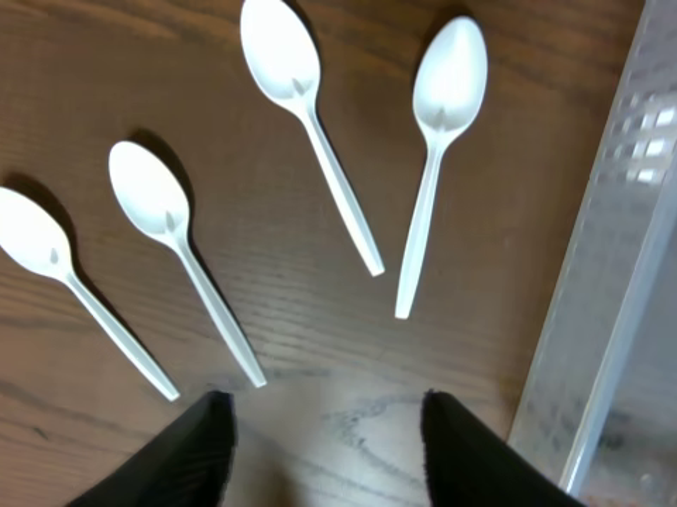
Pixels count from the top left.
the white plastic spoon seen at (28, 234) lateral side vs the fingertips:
left
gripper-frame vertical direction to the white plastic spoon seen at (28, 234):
down
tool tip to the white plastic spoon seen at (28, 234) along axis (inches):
7.1
